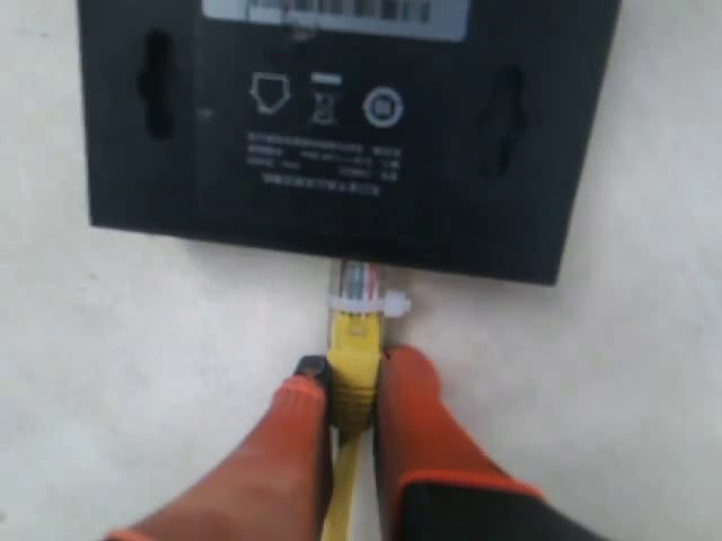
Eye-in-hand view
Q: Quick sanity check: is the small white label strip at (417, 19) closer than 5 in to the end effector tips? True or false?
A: True.
